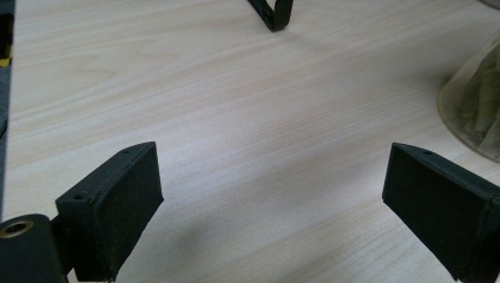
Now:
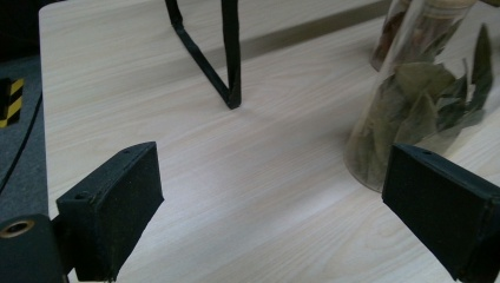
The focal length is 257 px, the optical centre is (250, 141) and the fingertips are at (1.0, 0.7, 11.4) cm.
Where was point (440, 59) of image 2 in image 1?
out of view
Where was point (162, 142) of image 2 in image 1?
[175, 65]
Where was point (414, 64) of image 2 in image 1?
out of view
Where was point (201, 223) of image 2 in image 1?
[227, 181]
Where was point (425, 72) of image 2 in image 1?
out of view
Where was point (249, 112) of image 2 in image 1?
[298, 38]
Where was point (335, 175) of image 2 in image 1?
[427, 131]
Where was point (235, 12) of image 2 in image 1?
out of view
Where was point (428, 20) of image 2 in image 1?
out of view
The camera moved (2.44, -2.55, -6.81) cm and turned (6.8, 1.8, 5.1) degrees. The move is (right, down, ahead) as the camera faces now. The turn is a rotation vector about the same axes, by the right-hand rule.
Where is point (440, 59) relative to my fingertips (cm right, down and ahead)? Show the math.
Match in image 1: out of view, so can't triangulate
Depth by eye ≈ 13.0 cm
Right of the camera = (x − centre x) × depth ÷ focal length = (440 − 250) × 13.0 ÷ 257 = 9.6 cm
Down from the camera = (y − centre y) × depth ÷ focal length = (59 − 141) × 13.0 ÷ 257 = -4.1 cm
Offset = (right, down, depth) − fingertips = (9.6, -4.1, 13.0) − (1.0, 0.7, 11.4) = (8.6, -4.8, 1.6) cm
Between the fingers? no
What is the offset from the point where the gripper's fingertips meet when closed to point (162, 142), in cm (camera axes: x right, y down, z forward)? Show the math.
Match in image 1: (175, 65)
Lens distortion: small
Without the rotation = (175, 65) rotated by (-6.8, -1.8, -5.1) degrees = (163, 104)
Disparity in y = 104 − 142 = -38 px
Pixels from centre = 104 − 141 = -37 px
Depth = (focal length × move down − pixels from centre × move ahead) ÷ disparity = (257 × (-2.55) − (-37) × (-6.81)) ÷ (-38) = (-655.35 − 251.97) ÷ (-38) = -907.32 ÷ (-38) = 23.9 cm
Right of the camera = (x − centre x) × depth ÷ focal length = (162 − 250) × 23.9 ÷ 257 = -8.2 cm
Down from the camera = (y − centre y) × depth ÷ focal length = (142 − 141) × 23.9 ÷ 257 = 0.1 cm
Offset = (right, down, depth) − fingertips = (-8.2, 0.1, 23.9) − (1.0, 0.7, 11.4) = (-9.2, -0.6, 12.5) cm
Between the fingers? no
